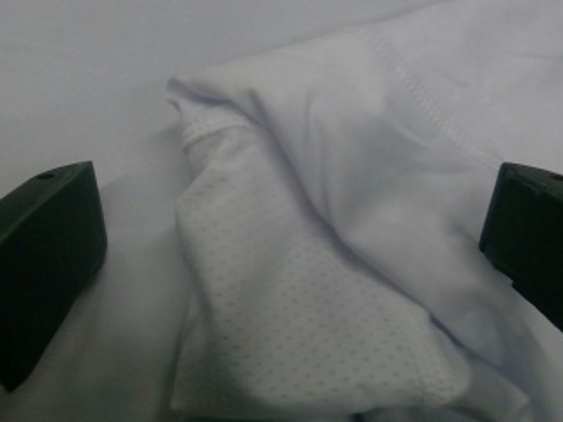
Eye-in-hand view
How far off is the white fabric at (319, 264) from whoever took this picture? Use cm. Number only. 7.9
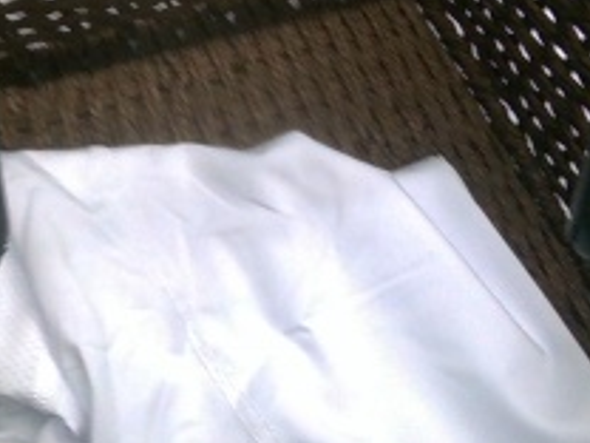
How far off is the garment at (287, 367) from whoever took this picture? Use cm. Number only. 21.1
